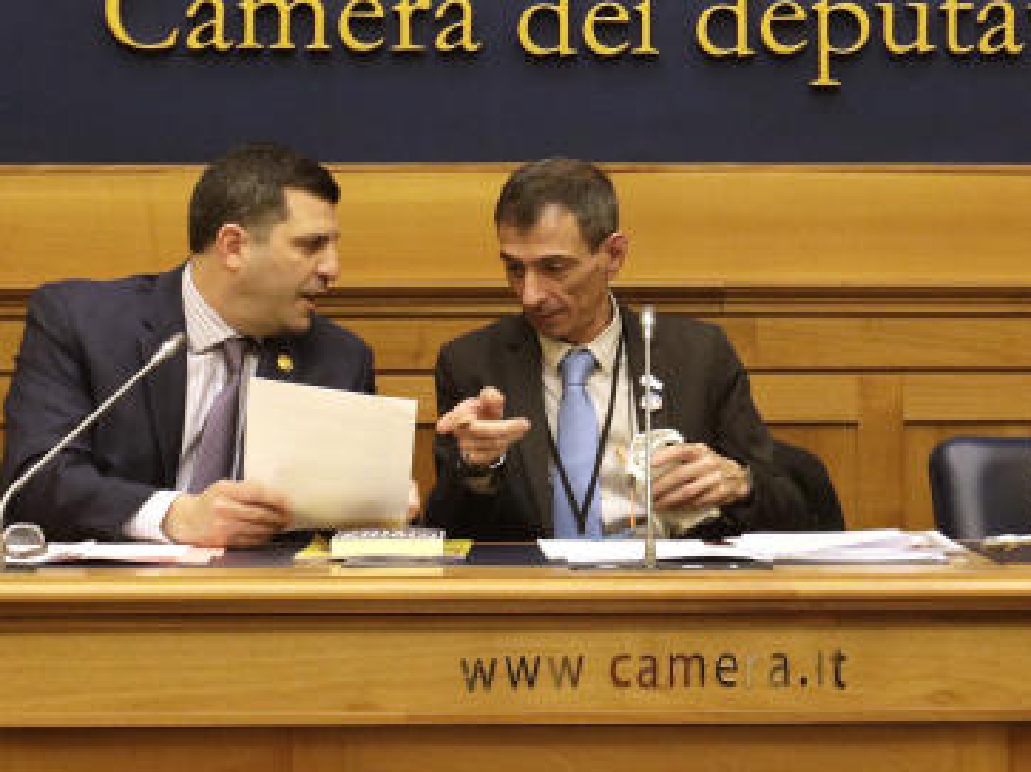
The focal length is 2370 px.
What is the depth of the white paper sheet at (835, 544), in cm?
353.7
